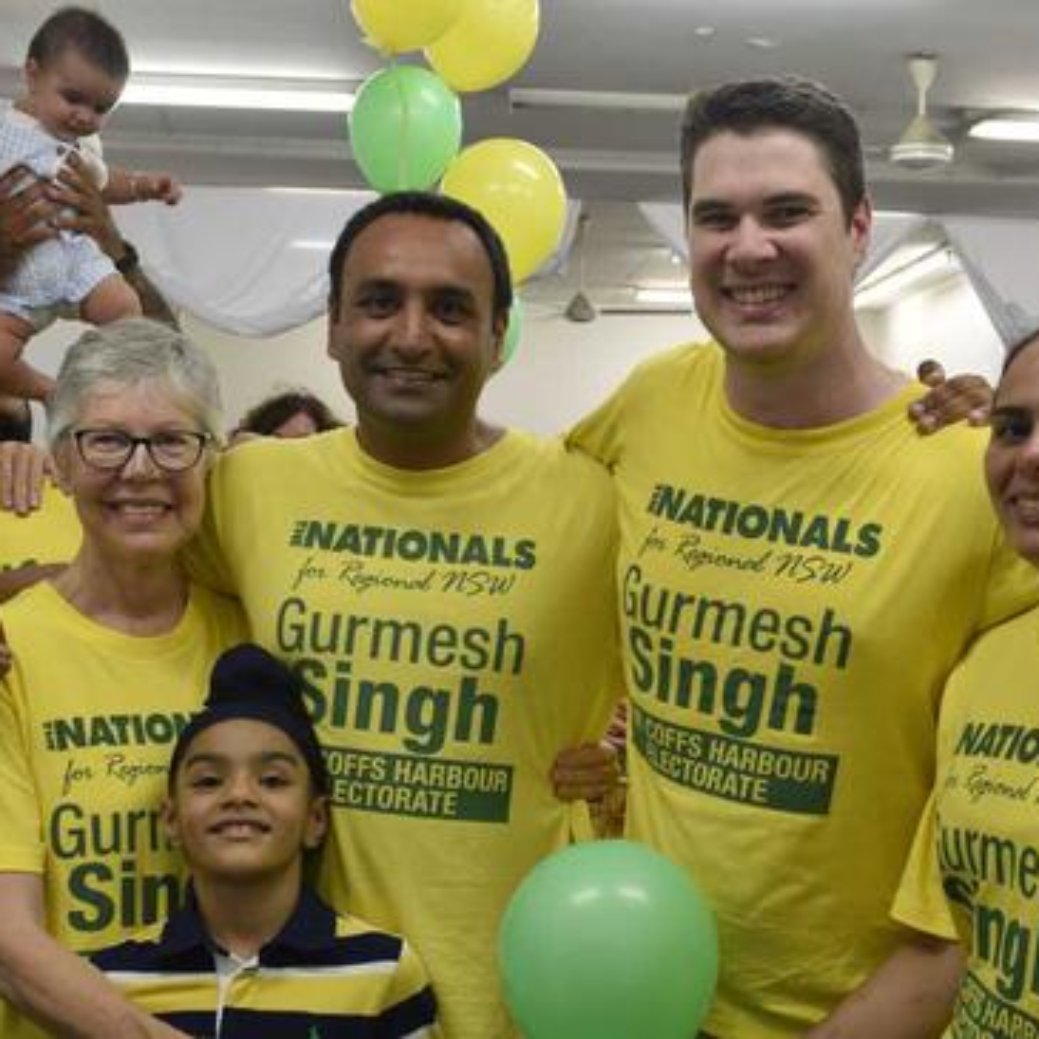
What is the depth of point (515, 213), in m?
4.086
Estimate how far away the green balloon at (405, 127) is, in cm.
400.4
